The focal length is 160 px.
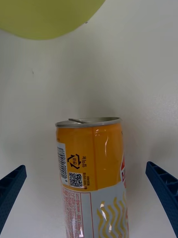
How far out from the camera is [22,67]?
0.570 feet

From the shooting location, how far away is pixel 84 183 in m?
0.107

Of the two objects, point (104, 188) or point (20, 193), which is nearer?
point (104, 188)

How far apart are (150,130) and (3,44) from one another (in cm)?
17.8

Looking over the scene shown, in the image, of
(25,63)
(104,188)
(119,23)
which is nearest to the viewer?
(104,188)

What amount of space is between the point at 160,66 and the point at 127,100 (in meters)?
0.039

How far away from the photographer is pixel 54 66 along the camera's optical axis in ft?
0.536

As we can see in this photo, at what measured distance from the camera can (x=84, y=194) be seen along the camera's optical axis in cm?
10.8

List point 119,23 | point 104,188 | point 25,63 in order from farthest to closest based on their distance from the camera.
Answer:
point 25,63, point 119,23, point 104,188

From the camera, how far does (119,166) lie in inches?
4.56

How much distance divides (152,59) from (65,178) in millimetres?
119

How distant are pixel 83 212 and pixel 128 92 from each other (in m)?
0.103

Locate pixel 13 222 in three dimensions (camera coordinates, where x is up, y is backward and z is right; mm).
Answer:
(-129, -197, -95)

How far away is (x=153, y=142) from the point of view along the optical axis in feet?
0.472

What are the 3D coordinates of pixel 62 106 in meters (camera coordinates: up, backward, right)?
(0.013, -0.165, -0.027)

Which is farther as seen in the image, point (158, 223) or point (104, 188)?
point (158, 223)

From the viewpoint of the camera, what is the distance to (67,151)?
0.360 feet

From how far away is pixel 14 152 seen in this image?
0.187m

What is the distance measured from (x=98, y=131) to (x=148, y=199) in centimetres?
9.3

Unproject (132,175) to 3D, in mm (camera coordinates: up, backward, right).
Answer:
(-53, -152, 41)

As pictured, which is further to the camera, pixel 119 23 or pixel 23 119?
pixel 23 119

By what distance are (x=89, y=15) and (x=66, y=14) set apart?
0.027 m

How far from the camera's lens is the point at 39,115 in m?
0.173
